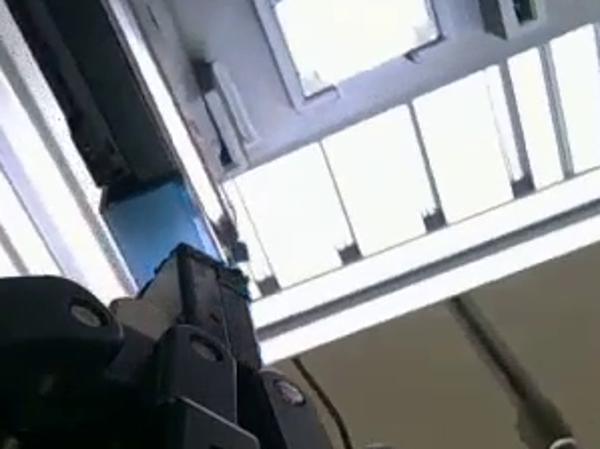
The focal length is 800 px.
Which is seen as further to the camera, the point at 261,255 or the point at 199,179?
the point at 261,255

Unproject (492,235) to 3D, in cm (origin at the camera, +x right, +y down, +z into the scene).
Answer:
(8.4, 0.6, 37.2)

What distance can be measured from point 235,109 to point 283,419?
0.214 m

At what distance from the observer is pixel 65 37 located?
0.159 metres

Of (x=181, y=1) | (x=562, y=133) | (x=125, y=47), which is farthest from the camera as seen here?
(x=562, y=133)

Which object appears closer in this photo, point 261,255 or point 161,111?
point 161,111

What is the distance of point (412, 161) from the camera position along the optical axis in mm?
350

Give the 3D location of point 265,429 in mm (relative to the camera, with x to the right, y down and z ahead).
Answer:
(-5, 30, 114)

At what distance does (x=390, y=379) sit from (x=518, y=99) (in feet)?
2.359

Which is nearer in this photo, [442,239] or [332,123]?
[332,123]

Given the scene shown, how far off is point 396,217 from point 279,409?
0.813 ft

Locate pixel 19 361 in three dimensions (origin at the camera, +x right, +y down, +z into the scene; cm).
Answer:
(-3.5, 1.7, 9.4)

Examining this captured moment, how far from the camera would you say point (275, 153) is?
33.0 cm

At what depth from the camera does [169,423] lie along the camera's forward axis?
3.66 inches

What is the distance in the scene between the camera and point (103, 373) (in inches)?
4.15

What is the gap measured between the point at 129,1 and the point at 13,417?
9.8cm

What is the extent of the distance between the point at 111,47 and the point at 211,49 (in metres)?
0.150

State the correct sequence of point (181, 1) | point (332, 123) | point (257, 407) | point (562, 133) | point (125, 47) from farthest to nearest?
point (562, 133)
point (332, 123)
point (181, 1)
point (125, 47)
point (257, 407)

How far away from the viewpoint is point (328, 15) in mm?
298

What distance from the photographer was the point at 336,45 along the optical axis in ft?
0.993

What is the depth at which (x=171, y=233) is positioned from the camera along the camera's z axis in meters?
0.176

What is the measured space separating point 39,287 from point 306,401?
0.046 meters

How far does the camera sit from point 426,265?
378mm
